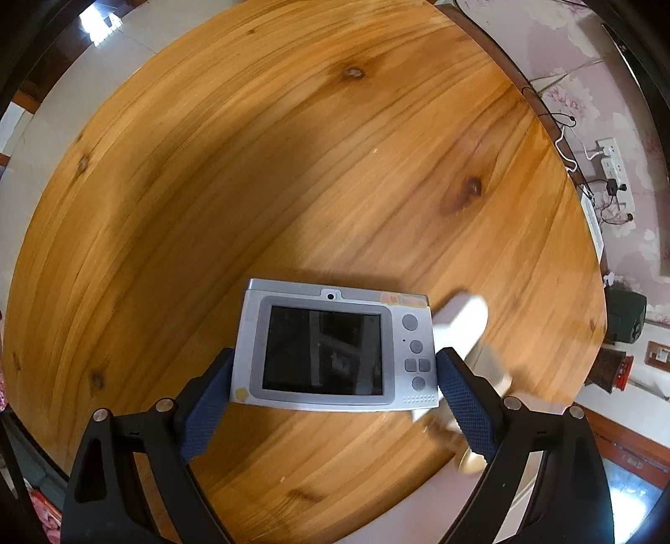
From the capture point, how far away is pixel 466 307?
14.2cm

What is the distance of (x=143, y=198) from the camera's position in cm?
11.2

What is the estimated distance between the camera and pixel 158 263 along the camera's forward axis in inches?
4.66

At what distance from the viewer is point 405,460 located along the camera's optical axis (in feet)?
0.563

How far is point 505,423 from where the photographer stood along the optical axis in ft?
0.192

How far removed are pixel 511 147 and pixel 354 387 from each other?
8.93 inches

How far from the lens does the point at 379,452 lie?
16.4 centimetres

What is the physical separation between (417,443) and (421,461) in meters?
0.029

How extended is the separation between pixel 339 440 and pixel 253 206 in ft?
0.524

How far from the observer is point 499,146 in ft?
0.530

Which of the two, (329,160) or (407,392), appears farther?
(329,160)

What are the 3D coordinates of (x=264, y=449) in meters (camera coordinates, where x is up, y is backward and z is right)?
(-0.115, -0.143, -0.048)

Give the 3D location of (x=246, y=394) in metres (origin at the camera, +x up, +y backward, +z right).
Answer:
(-0.044, -0.088, -0.035)

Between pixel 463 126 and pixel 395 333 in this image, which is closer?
pixel 395 333

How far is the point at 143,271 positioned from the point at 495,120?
0.932 ft

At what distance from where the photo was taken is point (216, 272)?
0.127 metres

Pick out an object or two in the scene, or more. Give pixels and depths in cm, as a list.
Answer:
- gold cap [473,460]: 13.4 cm
- wooden table [251,176]: 12.6 cm

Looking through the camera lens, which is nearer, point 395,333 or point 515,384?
point 395,333
